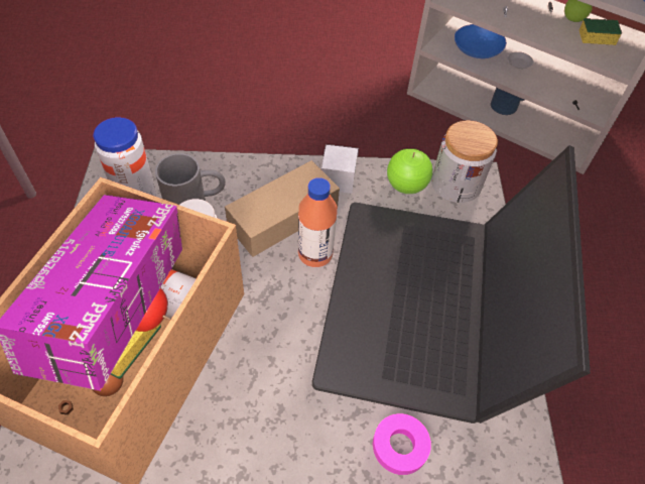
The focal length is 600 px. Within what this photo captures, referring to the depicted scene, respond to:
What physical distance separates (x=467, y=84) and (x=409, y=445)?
5.236ft

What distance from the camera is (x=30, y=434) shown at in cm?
69.9

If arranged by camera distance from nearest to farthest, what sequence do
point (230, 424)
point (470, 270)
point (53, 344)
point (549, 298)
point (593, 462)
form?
point (53, 344), point (549, 298), point (230, 424), point (470, 270), point (593, 462)

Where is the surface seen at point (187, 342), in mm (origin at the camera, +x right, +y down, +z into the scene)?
(-164, 122, 719)

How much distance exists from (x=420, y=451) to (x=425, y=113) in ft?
4.81

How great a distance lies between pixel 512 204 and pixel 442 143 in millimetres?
145

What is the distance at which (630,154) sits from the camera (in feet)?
6.36

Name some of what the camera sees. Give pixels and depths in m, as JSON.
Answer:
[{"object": "box", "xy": [274, 209], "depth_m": 0.911}, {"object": "mug", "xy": [181, 172], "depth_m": 0.963}, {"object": "jar", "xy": [123, 154], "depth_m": 0.855}]

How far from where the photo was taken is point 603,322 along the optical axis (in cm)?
157.5

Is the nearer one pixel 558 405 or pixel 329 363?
pixel 329 363

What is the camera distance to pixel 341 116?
1.99 meters

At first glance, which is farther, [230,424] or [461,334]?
[461,334]

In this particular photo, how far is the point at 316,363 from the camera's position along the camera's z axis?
2.657ft

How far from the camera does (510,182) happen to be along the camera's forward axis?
1849 millimetres

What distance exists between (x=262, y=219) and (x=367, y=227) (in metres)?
0.17

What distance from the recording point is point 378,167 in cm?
104.0

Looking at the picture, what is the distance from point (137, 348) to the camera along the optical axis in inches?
29.90

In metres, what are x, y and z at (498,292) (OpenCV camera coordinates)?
(0.244, 0.071, 0.838)
